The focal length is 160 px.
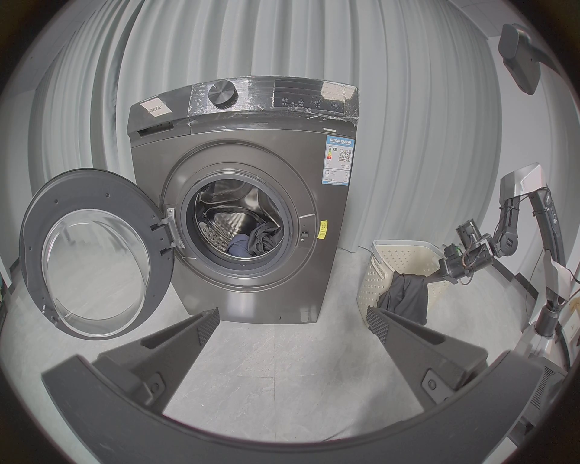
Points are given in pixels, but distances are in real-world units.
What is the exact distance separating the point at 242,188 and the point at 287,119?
405 mm

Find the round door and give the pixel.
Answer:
[91,254]

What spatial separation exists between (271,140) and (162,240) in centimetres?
39.0

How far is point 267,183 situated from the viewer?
0.367m

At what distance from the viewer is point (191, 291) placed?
53.0 centimetres

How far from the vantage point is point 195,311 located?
595 millimetres

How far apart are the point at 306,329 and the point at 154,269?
63.1 cm

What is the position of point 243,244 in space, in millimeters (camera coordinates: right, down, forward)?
(-180, 51, 608)

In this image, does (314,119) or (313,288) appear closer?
(314,119)

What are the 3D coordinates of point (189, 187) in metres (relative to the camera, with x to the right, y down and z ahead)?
(-0.260, -0.114, 0.360)

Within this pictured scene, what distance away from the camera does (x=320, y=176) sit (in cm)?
35.6

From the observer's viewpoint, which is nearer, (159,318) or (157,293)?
(157,293)

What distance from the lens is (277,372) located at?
18.02 inches

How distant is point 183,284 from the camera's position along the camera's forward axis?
514 millimetres

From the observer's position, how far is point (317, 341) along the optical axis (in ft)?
1.901

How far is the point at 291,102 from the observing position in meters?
0.271

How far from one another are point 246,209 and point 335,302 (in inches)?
25.72

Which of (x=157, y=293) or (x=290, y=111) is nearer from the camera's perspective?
(x=290, y=111)
